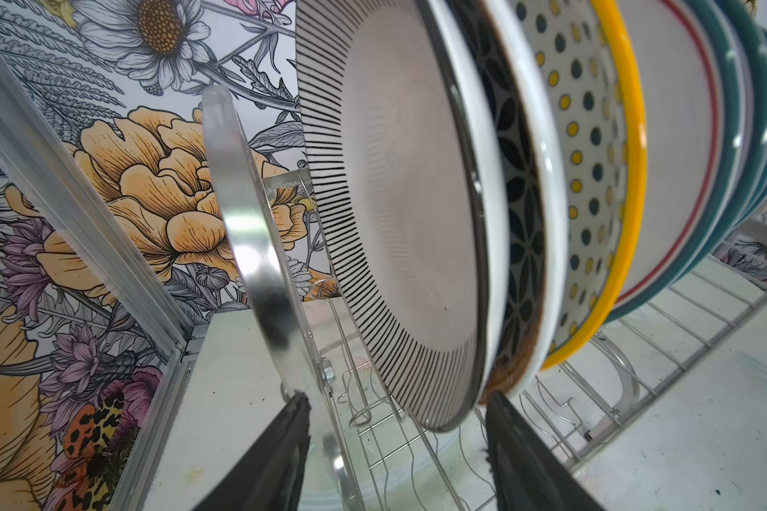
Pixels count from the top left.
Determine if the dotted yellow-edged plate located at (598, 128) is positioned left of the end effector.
No.
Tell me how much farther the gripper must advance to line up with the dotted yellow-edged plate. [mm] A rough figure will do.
21mm.
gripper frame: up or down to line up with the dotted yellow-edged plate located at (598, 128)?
Up.
